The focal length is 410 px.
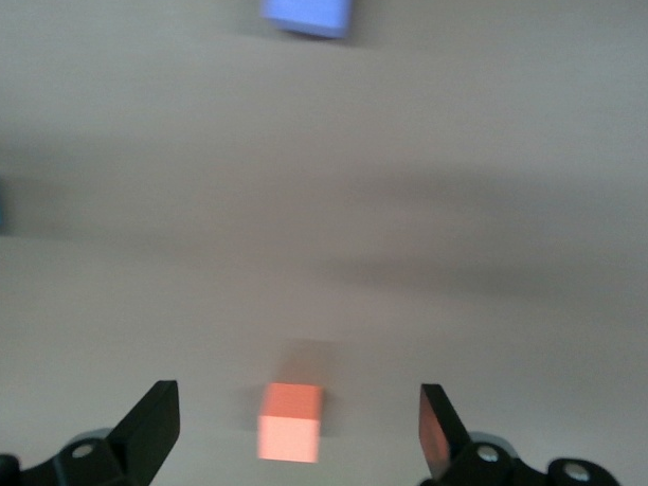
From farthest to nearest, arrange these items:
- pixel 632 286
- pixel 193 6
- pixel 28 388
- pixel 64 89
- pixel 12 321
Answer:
pixel 28 388 > pixel 12 321 > pixel 632 286 > pixel 64 89 > pixel 193 6

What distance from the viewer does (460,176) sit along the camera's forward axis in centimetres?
41.7

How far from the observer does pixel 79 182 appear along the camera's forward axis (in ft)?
1.416

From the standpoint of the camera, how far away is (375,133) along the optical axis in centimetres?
40.6

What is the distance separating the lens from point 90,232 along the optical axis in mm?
450

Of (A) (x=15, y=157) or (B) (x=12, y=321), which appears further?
(B) (x=12, y=321)

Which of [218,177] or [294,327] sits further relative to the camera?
[294,327]

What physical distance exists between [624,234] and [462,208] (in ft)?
0.589

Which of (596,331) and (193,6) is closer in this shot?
(193,6)

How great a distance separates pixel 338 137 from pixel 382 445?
0.401 meters

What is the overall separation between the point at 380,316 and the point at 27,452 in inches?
20.47

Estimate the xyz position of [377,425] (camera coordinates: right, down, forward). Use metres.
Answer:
(0.069, 0.236, 0.528)

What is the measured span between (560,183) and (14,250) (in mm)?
597

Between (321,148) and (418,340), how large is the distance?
0.250m

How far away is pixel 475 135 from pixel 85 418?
592 mm

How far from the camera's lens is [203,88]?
39.6 centimetres

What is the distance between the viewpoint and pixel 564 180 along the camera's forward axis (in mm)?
415

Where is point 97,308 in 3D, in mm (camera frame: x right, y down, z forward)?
(-266, 77, 482)

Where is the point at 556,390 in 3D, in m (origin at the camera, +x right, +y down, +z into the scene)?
(0.289, 0.183, 0.501)

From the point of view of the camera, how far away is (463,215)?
1.413 ft

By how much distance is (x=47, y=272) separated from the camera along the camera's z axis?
468mm

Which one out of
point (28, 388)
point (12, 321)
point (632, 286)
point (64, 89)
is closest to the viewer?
point (64, 89)

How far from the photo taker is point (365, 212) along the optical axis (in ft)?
1.420
